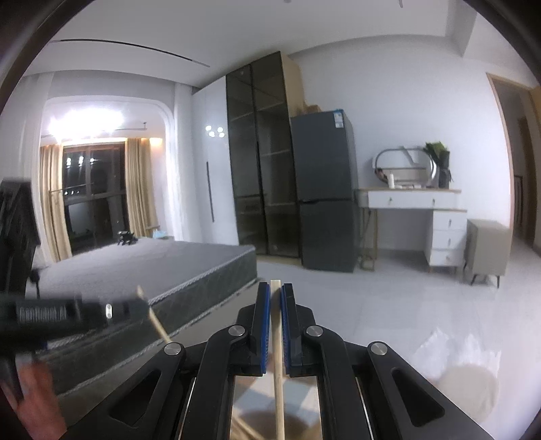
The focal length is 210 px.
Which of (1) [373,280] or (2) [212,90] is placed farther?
(2) [212,90]

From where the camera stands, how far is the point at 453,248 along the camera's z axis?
126.0 cm

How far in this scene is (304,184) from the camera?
1733 mm

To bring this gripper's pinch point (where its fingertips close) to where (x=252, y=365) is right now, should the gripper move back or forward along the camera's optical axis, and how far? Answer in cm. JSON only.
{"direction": "back", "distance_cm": 6.5}

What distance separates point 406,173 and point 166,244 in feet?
7.388

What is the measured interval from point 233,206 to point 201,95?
1.664m

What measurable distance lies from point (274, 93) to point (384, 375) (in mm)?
2260

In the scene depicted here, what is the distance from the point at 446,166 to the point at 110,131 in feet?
15.119

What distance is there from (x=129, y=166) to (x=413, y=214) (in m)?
4.717

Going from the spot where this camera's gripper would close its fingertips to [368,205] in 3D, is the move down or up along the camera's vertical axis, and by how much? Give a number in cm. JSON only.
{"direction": "up", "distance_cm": 27.7}

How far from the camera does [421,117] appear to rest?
1449 mm

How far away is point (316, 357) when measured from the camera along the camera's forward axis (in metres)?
0.070

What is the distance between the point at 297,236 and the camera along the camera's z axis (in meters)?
2.040

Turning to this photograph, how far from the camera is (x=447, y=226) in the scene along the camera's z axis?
4.145 ft

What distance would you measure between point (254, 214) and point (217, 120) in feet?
4.169

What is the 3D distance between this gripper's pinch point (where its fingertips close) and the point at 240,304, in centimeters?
98.8

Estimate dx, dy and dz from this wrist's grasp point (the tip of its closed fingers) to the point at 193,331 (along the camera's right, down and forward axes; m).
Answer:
(-0.352, 0.378, 0.651)

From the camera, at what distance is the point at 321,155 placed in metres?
1.601

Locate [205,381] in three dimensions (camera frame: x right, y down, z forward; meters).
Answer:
(-0.022, 0.047, 0.052)

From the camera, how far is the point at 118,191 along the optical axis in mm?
3294

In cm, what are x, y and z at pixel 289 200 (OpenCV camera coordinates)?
(13.5, -32.6, 197.7)

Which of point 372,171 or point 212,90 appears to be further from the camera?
point 212,90

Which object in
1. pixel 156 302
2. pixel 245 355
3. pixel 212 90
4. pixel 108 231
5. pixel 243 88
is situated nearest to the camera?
pixel 245 355

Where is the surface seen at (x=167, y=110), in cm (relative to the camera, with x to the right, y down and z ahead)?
(-149.2, -171.3, 221.0)

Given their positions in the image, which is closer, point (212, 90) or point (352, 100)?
point (352, 100)

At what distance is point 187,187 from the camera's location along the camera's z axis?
2524mm

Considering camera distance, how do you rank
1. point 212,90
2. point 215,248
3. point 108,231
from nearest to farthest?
point 215,248
point 212,90
point 108,231
